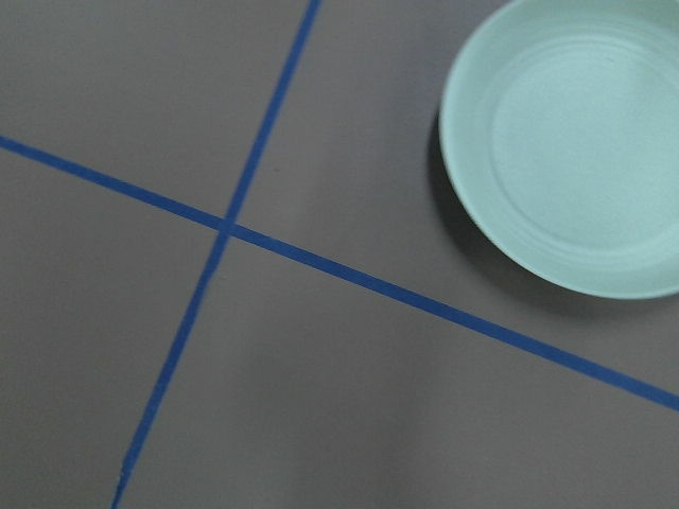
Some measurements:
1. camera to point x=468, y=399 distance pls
approx. 0.362m
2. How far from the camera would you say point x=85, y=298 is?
approx. 0.392m
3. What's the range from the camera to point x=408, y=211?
approx. 0.378m
